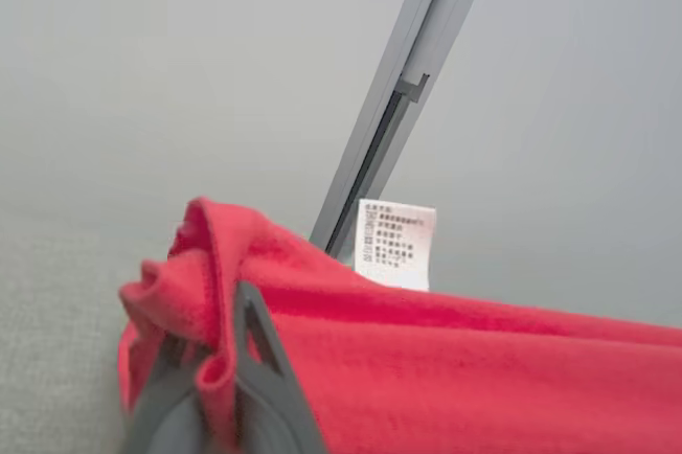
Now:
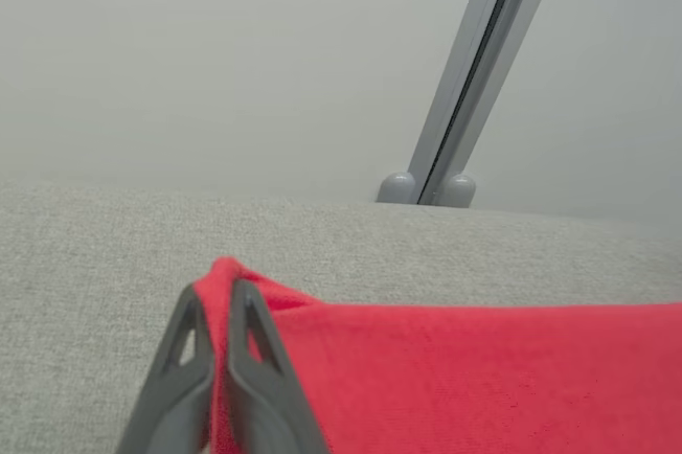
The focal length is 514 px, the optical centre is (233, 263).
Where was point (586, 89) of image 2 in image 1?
[448, 204]
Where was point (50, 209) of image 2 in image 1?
out of view
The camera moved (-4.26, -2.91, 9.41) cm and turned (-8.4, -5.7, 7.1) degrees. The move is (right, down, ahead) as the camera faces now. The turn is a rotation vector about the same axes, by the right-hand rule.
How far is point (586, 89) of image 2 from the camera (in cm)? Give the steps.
In image 1: (448, 204)
Lens distortion: too large to triangulate
Depth ~ 54.2 cm
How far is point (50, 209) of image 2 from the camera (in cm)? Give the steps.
In image 1: out of view, so can't triangulate
Depth ~ 26.4 cm
